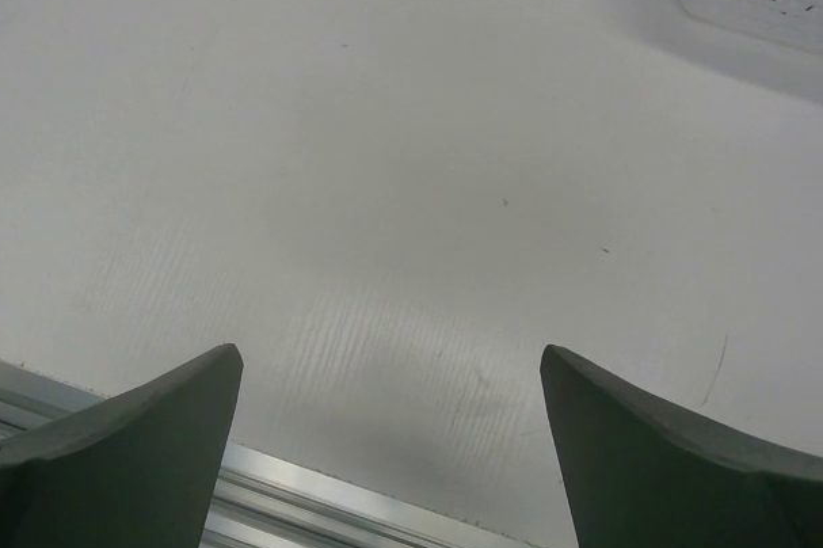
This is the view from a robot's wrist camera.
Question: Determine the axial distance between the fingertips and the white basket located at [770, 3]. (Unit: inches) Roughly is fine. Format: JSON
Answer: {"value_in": 10}

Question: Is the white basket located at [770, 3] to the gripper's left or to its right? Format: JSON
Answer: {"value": "right"}

